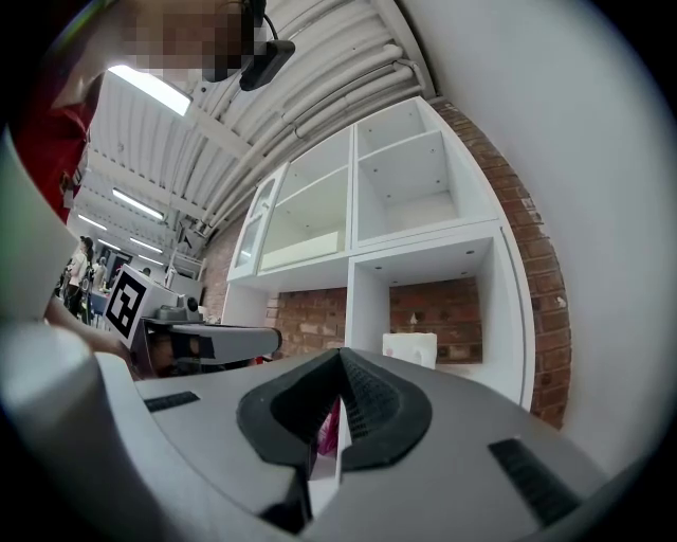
Query: Report the depth value at the white cup near column 409, row 348. Give it in inches. Number only.
Result: 9.6
Query: what depth is the surface at column 289, row 132 at
Give it in inches. Number only.
Result: 44.7
Query: Out of the surface at column 239, row 212 and the surface at column 249, row 302, which is closer in?
Result: surface at column 249, row 302
Query: Which lies at the greater depth: the surface at column 305, row 282 or the surface at column 206, row 167?
Result: surface at column 206, row 167
